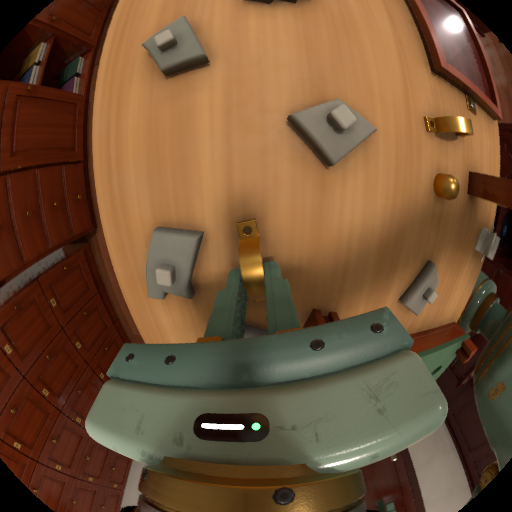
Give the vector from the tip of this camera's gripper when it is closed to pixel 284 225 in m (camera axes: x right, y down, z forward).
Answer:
(0.024, -0.040, 0.006)

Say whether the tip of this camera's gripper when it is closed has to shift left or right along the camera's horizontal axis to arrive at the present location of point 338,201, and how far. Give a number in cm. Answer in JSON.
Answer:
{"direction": "right", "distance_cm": 6.8}

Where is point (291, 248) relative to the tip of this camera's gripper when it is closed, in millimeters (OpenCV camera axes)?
(31, -22, 14)

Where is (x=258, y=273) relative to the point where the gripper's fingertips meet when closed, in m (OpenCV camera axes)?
(0.002, -0.003, -0.016)

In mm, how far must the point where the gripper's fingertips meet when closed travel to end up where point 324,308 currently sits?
91

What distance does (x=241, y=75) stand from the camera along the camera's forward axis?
0.107m

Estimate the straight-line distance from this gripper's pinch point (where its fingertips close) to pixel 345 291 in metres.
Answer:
0.099

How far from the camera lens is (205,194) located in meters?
0.148

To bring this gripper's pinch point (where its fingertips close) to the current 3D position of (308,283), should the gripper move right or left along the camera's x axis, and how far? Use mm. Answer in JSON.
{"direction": "right", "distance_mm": 50}

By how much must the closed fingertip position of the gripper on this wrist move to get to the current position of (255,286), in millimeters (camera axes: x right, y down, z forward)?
(0, 6, -13)

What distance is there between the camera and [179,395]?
4.4cm

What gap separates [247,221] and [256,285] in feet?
0.164

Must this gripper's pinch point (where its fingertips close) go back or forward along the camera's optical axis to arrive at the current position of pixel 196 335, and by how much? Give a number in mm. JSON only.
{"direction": "forward", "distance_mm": 59}

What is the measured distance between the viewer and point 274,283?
11.5 cm

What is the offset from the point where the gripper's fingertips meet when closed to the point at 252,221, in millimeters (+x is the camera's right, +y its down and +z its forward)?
(-2, -42, -1)

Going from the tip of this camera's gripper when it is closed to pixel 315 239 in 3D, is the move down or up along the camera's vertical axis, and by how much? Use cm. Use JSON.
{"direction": "up", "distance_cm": 3.0}

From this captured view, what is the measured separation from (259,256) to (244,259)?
1.1 centimetres

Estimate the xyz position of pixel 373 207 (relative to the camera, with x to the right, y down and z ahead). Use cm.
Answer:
(10.4, -4.3, 14.9)

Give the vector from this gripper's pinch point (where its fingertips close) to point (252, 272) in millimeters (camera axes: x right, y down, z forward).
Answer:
(-2, -4, -16)
